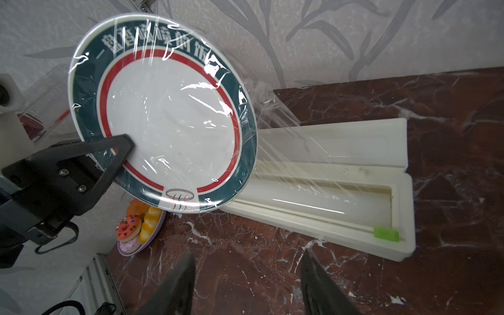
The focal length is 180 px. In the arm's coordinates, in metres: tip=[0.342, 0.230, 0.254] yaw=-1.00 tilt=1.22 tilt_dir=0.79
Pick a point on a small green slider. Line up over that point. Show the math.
Small green slider: at (389, 234)
Spot straight below the gripper: (331, 297)
Error right in the image ≈ 0.090 m
Error up in the image ≈ 0.048 m
Image right, in the arm's axes = (cos(yaw), sin(yaw)) = (cos(-1.00), sin(-1.00)) = (0.540, -0.841)
Image up, in the arm's axes = (-sin(yaw), cos(yaw)) = (0.841, 0.540)
Move = error right × image right + error up × image up = 0.090 × (0.540, -0.841) + 0.048 × (0.841, 0.540) = (0.089, -0.050) m
New position = tip + move = (0.342, 0.230) + (0.089, -0.050) = (0.431, 0.180) m
Distance to move = √(0.089² + (-0.050)²) = 0.102 m
Lined up to begin with (within 0.02 m)? 0.102 ≥ 0.02, so no
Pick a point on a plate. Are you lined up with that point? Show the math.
Plate: at (155, 87)
Spot straight below the gripper: (331, 297)
Error right in the image ≈ -0.059 m
Error up in the image ≈ 0.122 m
Image right, in the arm's axes = (cos(yaw), sin(yaw)) = (cos(-1.00), sin(-1.00)) = (0.540, -0.841)
Image up, in the arm's axes = (-sin(yaw), cos(yaw)) = (0.841, 0.540)
Move = error right × image right + error up × image up = -0.059 × (0.540, -0.841) + 0.122 × (0.841, 0.540) = (0.071, 0.115) m
New position = tip + move = (0.342, 0.230) + (0.071, 0.115) = (0.413, 0.345) m
Distance to move = √(0.071² + 0.115²) = 0.135 m
Lined up (within 0.02 m)? 0.135 ≥ 0.02, so no
